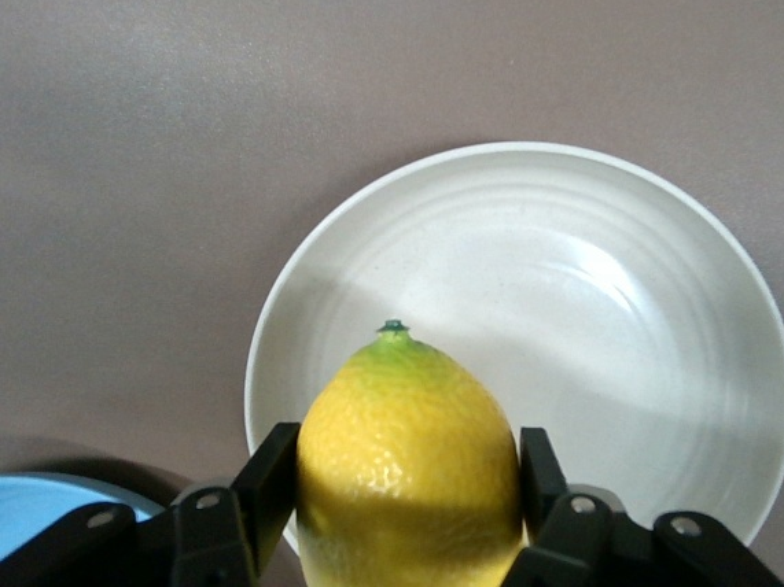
State whether the beige plate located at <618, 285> appears left or right of the gripper.
=> Right.
Homework: in the wrist camera image, how far above or below the gripper axis is the beige plate? I need it in millimeters. Roughly is fine.
=> Up: 50 mm.
Fingertips to the lemon, what's the distance? I need it in millimeters. Roughly is fine.
=> 45 mm.
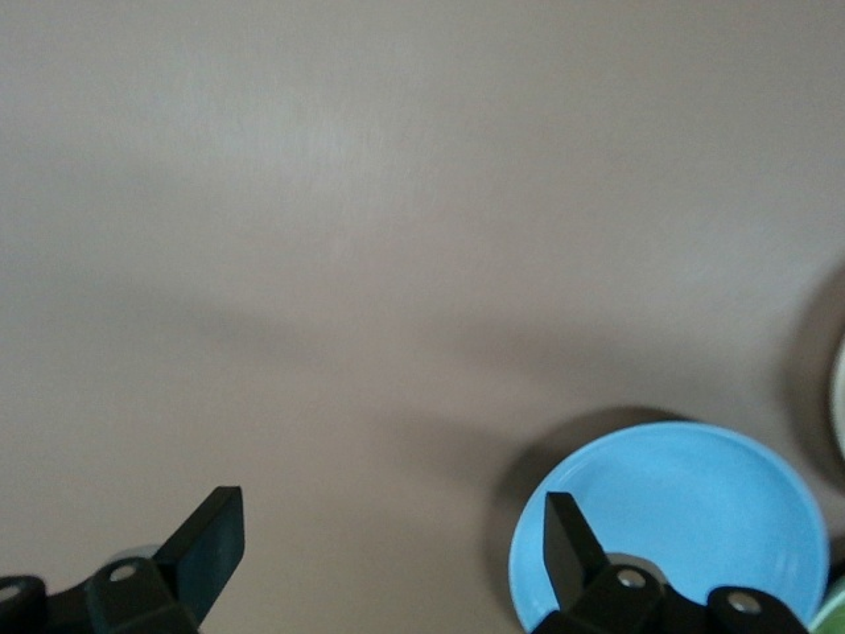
State whether the blue plate located at <674, 522> appears left or right of the gripper.
=> Right.
Homework: in the wrist camera image, how far above or below the gripper axis is the blue plate located at <674, 522>? I need it in millimeters. Roughly is fine.
=> Down: 88 mm.
